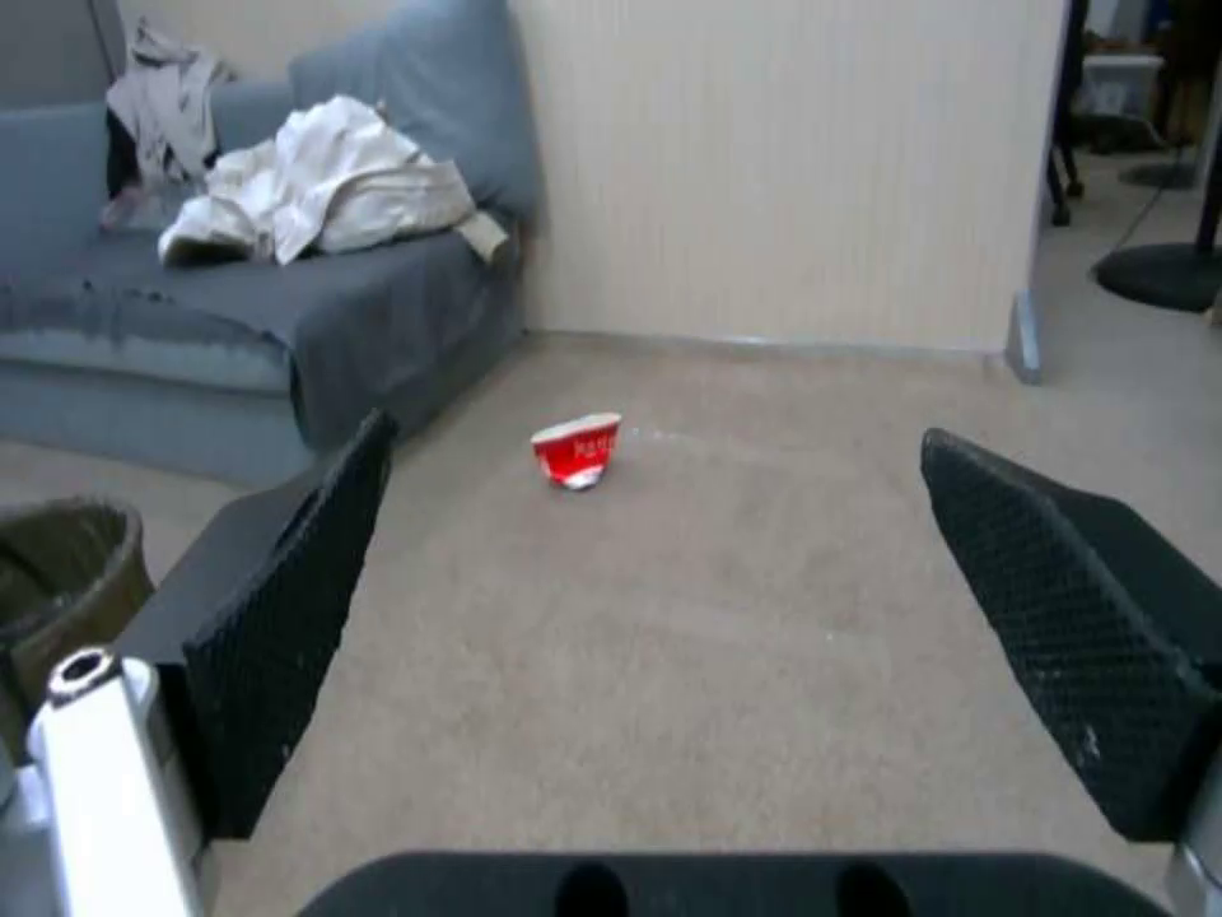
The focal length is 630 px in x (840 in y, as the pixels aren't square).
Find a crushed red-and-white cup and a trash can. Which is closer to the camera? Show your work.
Crushed red-and-white cup: pixel (574, 450), depth ≈ 108.8 cm
Trash can: pixel (61, 615), depth ≈ 49.0 cm
Depths: 49.0 < 108.8
Closer to the camera: trash can
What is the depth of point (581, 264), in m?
1.645
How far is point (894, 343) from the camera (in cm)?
143.4
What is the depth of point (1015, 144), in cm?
123.3
